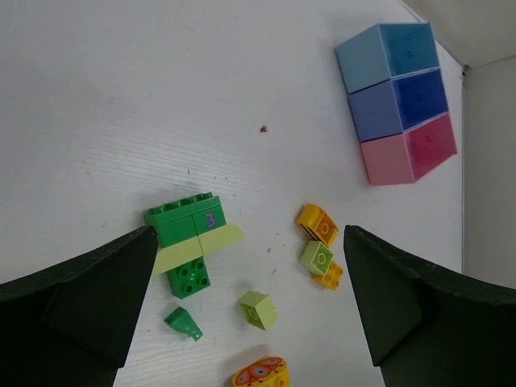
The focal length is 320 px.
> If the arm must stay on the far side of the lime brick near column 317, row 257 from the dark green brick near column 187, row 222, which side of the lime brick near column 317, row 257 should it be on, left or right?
Right
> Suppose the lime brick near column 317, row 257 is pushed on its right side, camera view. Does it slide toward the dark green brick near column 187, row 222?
Yes
